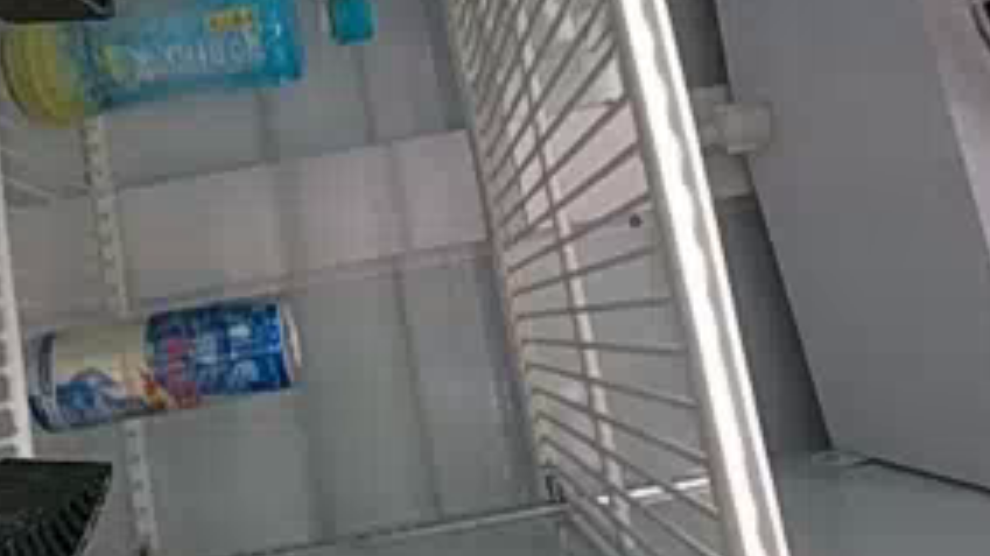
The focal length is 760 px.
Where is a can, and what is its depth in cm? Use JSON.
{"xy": [127, 372], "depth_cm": 37.5}
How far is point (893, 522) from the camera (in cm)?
37.2
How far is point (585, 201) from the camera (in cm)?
55.9
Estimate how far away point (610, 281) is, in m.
0.569
